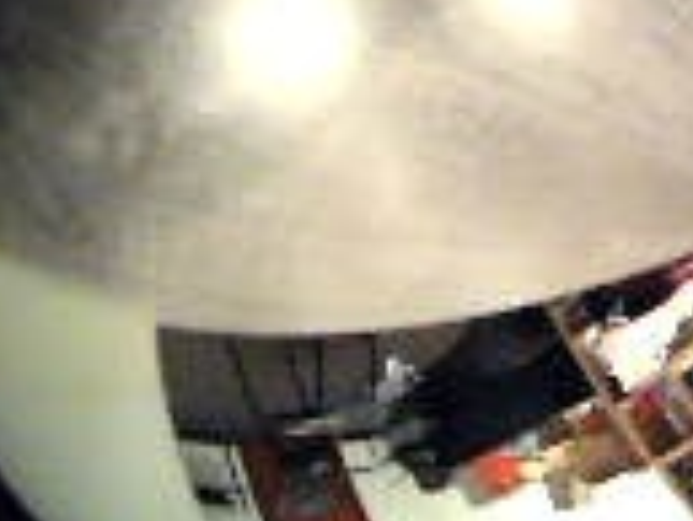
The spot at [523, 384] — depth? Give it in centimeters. ~230.4 centimeters
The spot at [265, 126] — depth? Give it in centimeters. ~11.7 centimeters
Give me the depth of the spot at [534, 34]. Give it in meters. ~0.094 meters
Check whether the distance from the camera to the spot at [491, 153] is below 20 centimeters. yes
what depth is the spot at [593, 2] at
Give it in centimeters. ~8.4 centimeters
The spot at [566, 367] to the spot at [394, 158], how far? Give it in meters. ~2.436 meters
